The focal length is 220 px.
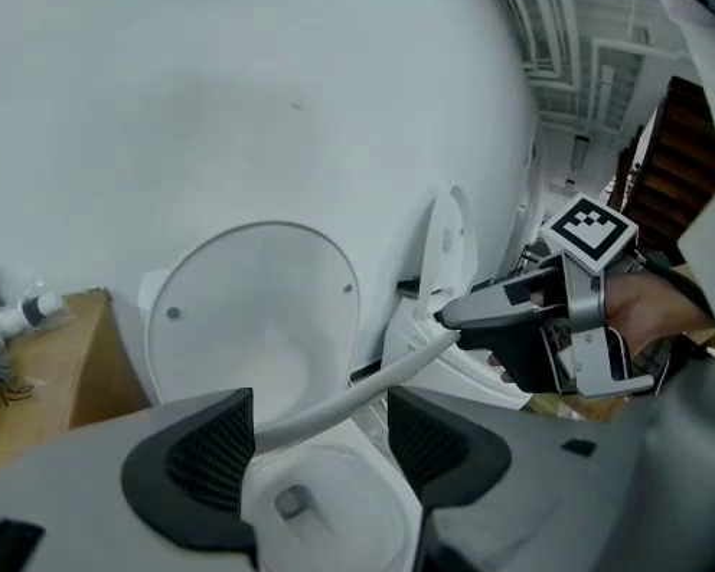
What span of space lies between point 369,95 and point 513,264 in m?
4.124

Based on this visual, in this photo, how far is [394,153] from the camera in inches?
24.91

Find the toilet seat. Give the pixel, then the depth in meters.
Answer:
[346,409], 0.086 meters

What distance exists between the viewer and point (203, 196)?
1.107ft

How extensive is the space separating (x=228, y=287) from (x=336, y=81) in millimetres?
541

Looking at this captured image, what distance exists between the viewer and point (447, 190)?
81.7 centimetres

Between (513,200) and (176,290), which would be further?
(513,200)

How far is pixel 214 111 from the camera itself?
280 mm

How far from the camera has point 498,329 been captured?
174 millimetres

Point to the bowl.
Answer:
[323,528]

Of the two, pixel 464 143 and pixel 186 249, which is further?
pixel 464 143

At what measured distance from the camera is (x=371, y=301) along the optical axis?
88.0 cm

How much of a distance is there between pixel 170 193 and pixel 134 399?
444 millimetres

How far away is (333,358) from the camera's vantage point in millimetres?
418

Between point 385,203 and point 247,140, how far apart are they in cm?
46.8

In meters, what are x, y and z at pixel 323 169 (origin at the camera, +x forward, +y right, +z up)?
(0.495, -0.077, 0.290)

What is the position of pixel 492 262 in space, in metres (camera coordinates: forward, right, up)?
(2.177, 1.429, 0.236)

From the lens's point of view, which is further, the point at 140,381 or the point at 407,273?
the point at 407,273

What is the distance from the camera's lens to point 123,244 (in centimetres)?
25.9
